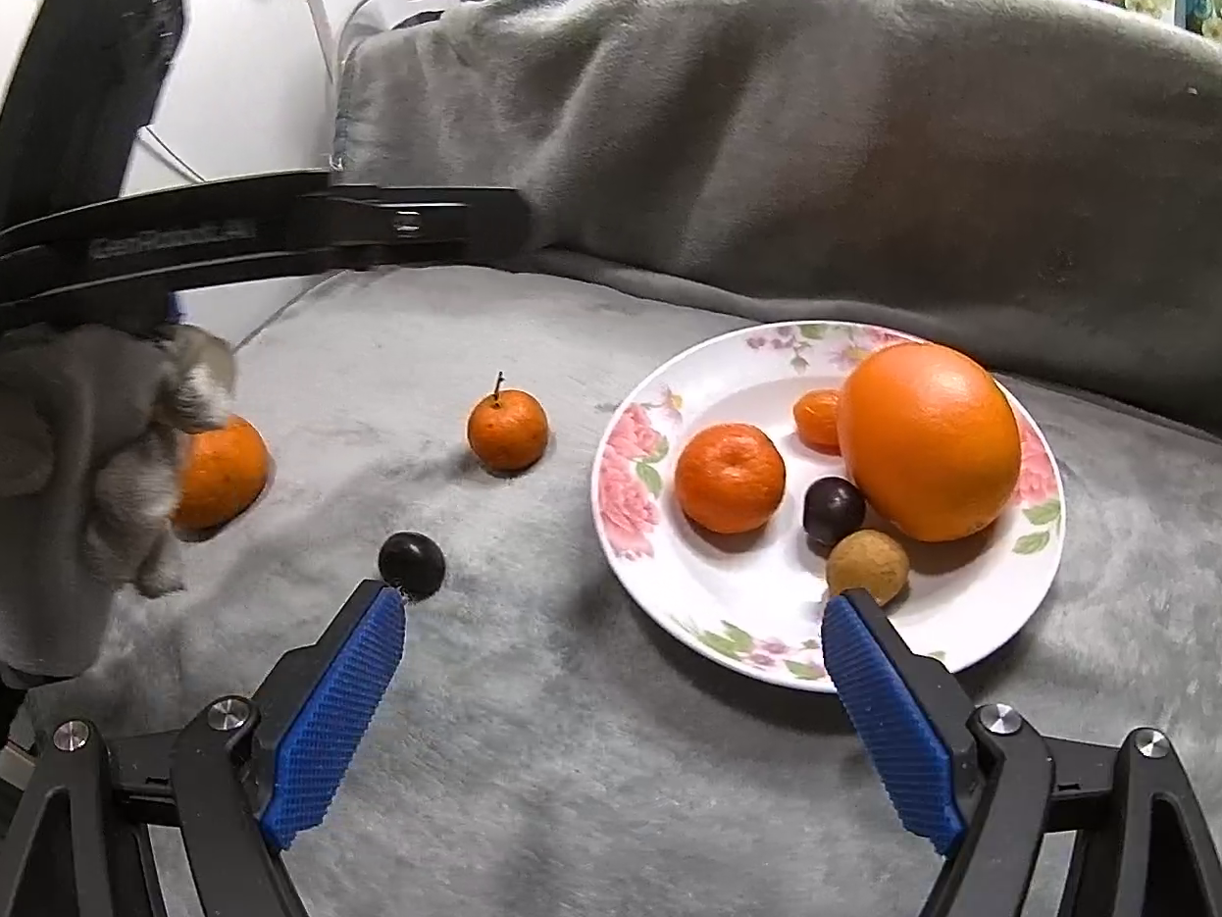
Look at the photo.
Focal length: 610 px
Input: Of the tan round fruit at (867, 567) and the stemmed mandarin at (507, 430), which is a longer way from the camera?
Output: stemmed mandarin
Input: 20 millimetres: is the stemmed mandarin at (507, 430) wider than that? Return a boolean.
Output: true
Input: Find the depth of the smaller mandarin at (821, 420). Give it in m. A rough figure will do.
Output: 0.24
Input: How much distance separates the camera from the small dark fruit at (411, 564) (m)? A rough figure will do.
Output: 0.22
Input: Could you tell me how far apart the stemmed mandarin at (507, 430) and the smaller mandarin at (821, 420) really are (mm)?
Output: 132
